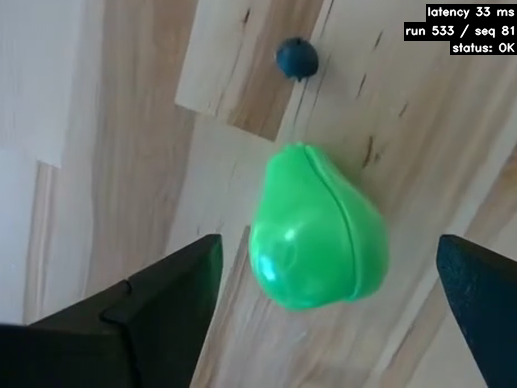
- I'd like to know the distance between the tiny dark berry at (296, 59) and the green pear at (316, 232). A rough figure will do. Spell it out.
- sixty-one millimetres
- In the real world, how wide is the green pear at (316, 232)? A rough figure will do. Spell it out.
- forty-seven millimetres
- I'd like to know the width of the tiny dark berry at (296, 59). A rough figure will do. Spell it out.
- sixteen millimetres
